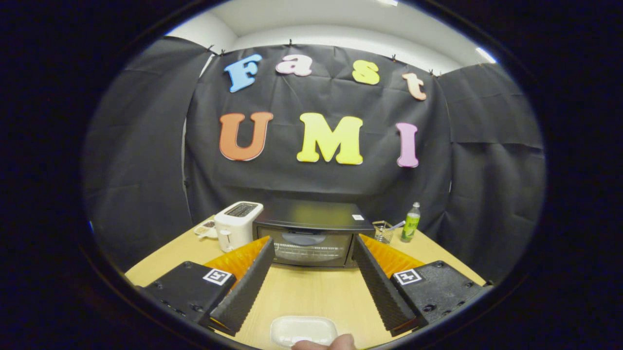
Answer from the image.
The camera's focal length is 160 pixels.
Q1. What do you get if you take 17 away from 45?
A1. 28

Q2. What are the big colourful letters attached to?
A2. A black cloth backdrop

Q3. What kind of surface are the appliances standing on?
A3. They are standing on a light wood-coloured tabletop.

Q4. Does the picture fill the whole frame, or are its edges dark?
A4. The edges are dark

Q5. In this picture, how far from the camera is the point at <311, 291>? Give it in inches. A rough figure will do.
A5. 12

